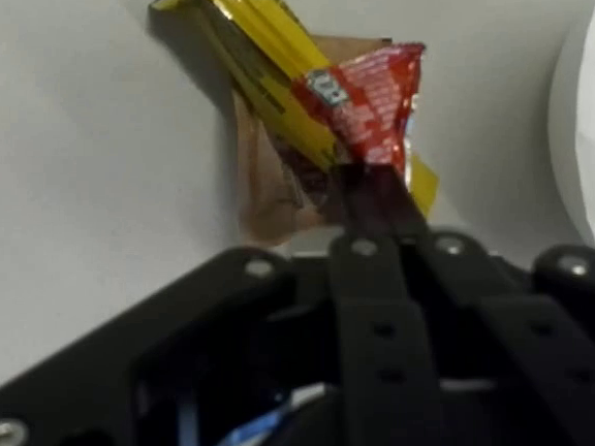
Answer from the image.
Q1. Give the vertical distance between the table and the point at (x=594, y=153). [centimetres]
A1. 5.1cm

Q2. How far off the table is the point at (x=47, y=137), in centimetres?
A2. 0.0cm

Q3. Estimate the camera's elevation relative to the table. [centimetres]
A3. 20.4cm

